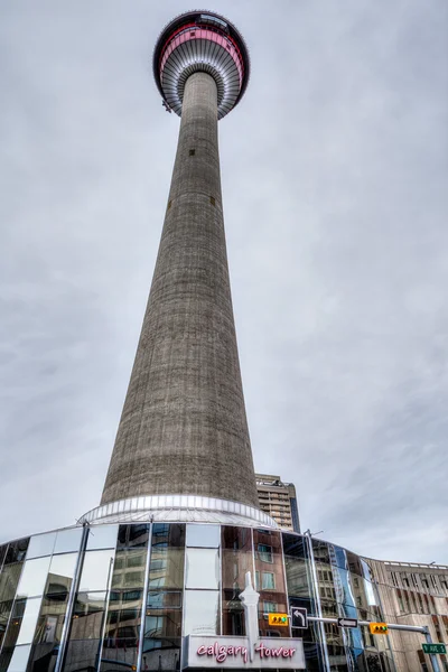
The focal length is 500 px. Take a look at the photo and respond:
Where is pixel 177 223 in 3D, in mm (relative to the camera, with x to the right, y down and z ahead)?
(-3697, -8953, 39875)

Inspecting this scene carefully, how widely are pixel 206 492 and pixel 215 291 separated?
14.8 metres

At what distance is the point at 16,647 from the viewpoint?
63.6 feet

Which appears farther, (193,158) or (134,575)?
(193,158)

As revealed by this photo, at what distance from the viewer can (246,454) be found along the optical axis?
2933 cm

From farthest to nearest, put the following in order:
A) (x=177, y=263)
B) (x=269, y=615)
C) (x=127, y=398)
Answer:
(x=177, y=263)
(x=127, y=398)
(x=269, y=615)

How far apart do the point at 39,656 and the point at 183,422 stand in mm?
12456

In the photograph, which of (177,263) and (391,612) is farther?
(391,612)

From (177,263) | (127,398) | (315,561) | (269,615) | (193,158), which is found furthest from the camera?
(193,158)

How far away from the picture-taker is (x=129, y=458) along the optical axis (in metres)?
27.4

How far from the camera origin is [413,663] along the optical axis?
49.7 metres

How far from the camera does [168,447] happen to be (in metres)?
26.9

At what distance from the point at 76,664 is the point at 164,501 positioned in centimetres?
795

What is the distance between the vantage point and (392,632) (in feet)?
151

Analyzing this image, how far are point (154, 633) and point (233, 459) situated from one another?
10.6 metres

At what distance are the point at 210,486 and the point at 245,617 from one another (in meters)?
7.29

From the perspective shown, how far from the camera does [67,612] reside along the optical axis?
19375 mm

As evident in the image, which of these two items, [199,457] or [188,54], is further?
[188,54]

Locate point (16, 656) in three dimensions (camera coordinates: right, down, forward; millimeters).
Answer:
(-7932, 12251, 19141)

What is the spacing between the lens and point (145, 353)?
106ft

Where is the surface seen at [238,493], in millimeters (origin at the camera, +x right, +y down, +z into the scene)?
(753, 8465, 26969)

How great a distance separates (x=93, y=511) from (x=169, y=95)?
56.4 metres

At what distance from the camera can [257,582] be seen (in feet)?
68.9
